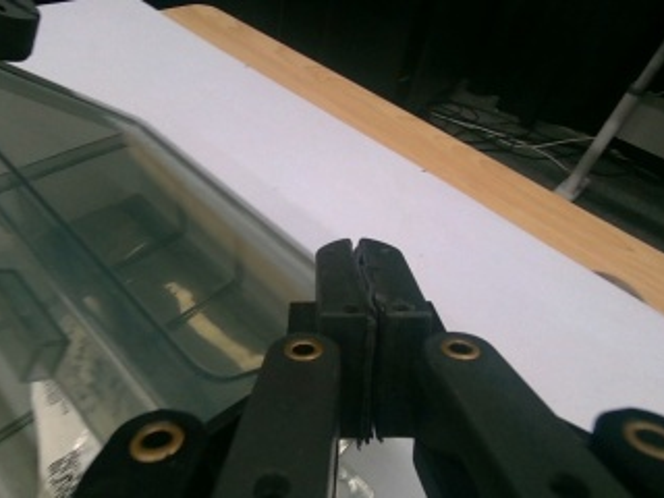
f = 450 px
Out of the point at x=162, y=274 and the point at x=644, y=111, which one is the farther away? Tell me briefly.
My answer is the point at x=644, y=111.
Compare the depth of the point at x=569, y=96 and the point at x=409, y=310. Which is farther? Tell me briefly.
The point at x=569, y=96.
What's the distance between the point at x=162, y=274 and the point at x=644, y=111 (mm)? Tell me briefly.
approx 1553 mm
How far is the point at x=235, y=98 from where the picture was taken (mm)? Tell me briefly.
Approximately 375 mm.
